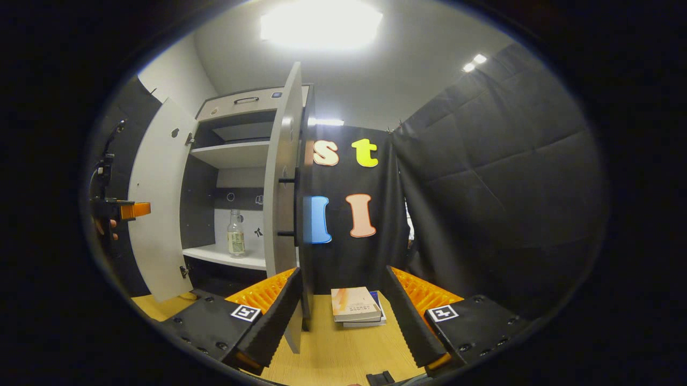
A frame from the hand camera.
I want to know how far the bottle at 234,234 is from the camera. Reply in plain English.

The estimated depth of the bottle at 234,234 from the camera is 499 millimetres.

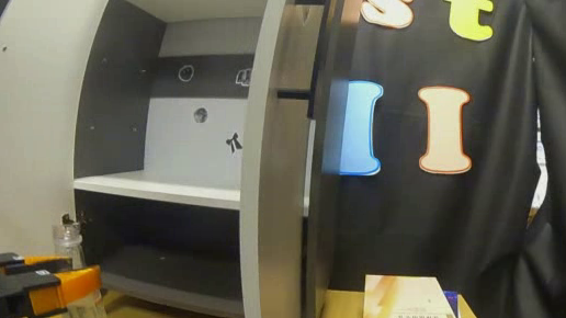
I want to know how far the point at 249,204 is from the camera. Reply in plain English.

The estimated depth of the point at 249,204 from the camera is 274 millimetres.

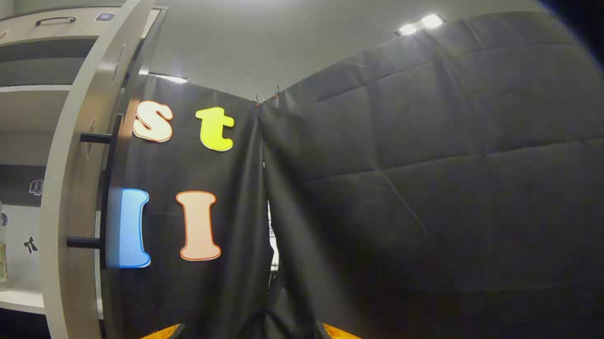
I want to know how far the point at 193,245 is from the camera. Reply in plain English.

The estimated depth of the point at 193,245 from the camera is 848 millimetres.

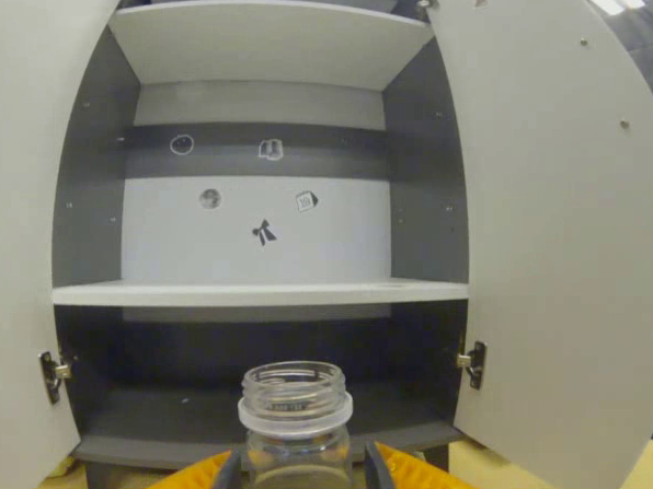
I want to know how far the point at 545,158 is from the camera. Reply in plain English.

The estimated depth of the point at 545,158 from the camera is 283 millimetres.

